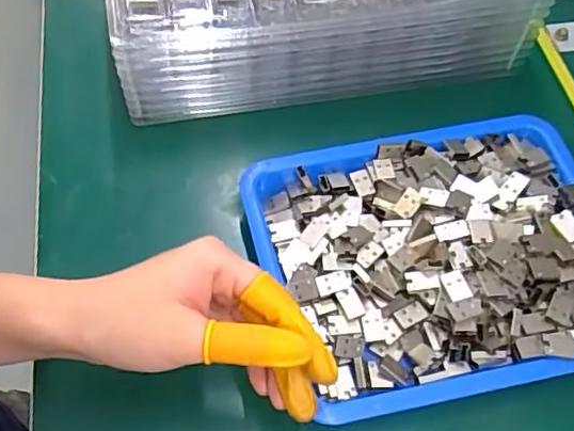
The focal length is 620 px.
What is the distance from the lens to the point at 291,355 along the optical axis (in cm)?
27.6

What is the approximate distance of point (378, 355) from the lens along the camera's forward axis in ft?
1.176

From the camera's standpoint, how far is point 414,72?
470 mm

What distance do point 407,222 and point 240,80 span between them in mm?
155

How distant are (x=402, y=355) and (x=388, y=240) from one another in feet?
0.229

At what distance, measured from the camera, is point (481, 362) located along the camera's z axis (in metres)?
0.345

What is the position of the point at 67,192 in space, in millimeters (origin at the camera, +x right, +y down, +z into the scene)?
(-152, -15, 416)

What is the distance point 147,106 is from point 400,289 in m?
0.219

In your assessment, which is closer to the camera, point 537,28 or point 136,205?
point 136,205

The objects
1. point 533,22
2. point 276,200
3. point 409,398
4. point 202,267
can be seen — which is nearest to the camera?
point 202,267

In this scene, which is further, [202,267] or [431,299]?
[431,299]

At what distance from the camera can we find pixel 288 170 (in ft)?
1.341

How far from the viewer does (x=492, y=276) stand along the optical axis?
14.15 inches

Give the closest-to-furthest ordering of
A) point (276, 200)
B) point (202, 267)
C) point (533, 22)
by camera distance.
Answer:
point (202, 267) < point (276, 200) < point (533, 22)

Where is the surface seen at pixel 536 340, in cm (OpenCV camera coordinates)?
(13.6, 7.0, 34.9)

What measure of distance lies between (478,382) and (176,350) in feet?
0.548

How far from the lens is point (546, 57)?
0.478 m

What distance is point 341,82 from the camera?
1.515ft

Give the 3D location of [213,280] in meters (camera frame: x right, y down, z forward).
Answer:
(-0.035, 0.031, 0.286)

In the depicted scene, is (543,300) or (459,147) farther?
(459,147)

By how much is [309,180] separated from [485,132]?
12.6cm

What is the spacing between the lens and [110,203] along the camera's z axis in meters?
0.410

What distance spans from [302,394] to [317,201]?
0.144 metres
